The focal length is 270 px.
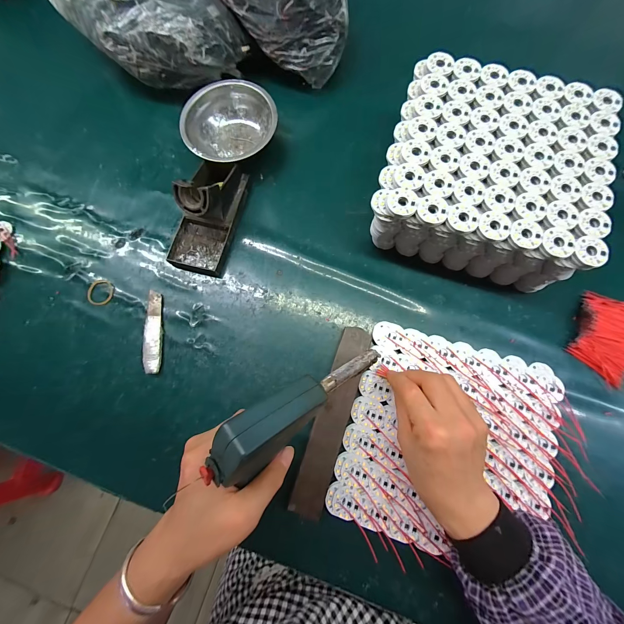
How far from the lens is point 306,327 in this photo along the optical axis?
333 mm

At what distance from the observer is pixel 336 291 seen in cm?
33.9

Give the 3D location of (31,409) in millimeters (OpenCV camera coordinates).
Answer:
(-328, 114, 310)

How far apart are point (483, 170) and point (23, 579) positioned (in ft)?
5.218

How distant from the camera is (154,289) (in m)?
0.344

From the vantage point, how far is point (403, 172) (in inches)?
10.93

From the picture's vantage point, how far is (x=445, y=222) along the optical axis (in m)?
0.269

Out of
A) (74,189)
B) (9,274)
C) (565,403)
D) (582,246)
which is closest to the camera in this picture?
(582,246)

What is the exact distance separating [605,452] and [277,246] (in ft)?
1.466

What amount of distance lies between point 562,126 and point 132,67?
1.781 ft

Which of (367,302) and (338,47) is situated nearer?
(367,302)

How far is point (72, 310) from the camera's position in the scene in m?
0.340

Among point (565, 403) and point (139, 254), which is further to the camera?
point (139, 254)

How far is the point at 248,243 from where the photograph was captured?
0.354 m

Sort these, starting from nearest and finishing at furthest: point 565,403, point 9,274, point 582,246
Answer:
point 582,246, point 565,403, point 9,274

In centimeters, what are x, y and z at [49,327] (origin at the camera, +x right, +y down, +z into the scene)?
(-33.1, 2.0, 33.5)

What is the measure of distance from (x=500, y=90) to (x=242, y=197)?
0.323 m

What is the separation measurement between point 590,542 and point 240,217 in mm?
532

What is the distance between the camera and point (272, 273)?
0.348 meters

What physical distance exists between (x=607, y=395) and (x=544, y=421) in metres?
0.087

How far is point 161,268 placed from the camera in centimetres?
35.0

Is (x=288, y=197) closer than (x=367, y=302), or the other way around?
(x=367, y=302)

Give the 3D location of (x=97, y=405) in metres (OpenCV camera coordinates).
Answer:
(-0.254, 0.110, 0.314)
